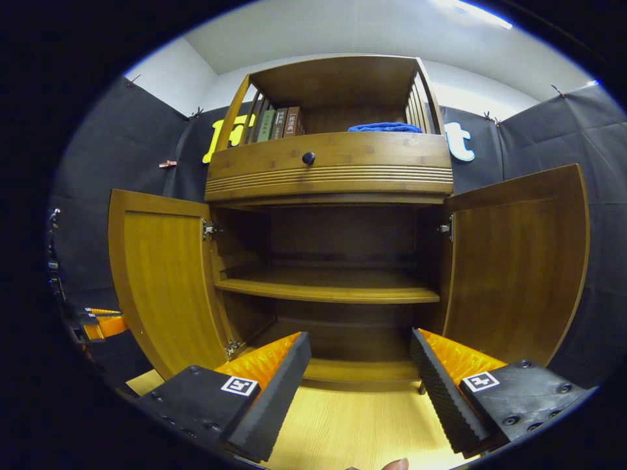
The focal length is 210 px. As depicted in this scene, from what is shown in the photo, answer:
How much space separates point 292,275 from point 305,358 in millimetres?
514

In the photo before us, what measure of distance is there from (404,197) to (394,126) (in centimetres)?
24.8

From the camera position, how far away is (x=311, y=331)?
0.805 metres

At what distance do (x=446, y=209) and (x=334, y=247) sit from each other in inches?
19.67

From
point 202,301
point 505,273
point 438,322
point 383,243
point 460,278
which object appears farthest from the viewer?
point 383,243

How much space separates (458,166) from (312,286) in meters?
0.985

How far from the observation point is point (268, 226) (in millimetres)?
843

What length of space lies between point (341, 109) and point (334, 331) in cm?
110.5

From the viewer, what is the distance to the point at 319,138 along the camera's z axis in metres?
0.407

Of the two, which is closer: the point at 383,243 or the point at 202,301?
the point at 202,301

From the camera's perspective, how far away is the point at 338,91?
65.1 centimetres

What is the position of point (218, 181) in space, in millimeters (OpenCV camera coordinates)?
(-237, -146, 460)

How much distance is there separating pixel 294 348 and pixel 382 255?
69.8 cm

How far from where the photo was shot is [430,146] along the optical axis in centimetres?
34.6

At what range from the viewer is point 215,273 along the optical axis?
516 millimetres

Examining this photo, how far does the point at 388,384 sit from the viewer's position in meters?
0.468

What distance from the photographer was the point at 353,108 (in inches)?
30.50

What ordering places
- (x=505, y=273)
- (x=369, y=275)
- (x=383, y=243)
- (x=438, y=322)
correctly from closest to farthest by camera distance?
(x=505, y=273) < (x=438, y=322) < (x=369, y=275) < (x=383, y=243)

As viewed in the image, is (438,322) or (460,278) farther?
(438,322)

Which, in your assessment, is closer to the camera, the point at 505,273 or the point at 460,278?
the point at 505,273

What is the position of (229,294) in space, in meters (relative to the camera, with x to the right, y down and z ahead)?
(-0.260, 0.195, 0.574)

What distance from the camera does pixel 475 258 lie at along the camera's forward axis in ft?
0.817

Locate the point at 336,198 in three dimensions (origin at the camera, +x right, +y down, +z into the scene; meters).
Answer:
(0.045, -0.083, 0.409)
